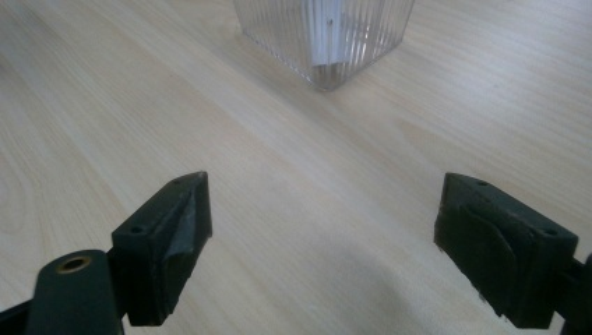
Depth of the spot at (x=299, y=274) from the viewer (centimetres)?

14.1 centimetres

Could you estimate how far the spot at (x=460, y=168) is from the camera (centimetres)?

16.5 centimetres

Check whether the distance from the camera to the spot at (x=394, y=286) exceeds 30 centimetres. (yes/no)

no

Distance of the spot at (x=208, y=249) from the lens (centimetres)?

14.9 centimetres

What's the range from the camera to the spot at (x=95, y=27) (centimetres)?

25.3 centimetres

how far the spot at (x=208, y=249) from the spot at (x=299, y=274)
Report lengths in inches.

1.8 inches

